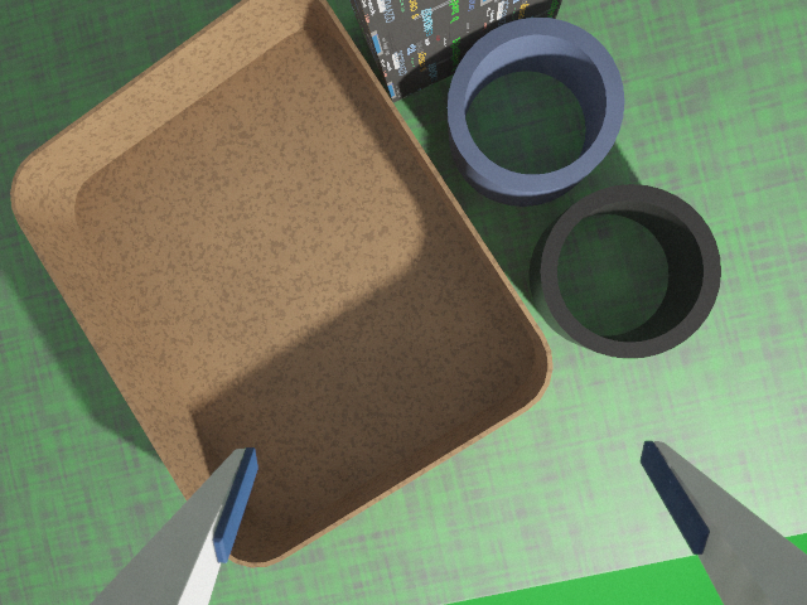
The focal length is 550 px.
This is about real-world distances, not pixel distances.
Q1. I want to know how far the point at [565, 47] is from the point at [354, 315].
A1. 19.9 cm

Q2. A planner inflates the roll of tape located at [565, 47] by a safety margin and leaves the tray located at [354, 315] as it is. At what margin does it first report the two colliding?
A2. 1.6 cm

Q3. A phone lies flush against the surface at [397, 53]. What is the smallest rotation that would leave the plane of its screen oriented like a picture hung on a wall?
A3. 0°

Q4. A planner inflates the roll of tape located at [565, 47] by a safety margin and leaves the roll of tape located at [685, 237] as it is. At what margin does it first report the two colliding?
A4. 1.0 cm

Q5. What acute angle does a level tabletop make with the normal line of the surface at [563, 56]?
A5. 0°

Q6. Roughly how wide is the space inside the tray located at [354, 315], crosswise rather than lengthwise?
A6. 21.6 cm

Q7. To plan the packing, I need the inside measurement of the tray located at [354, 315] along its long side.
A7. 27.2 cm

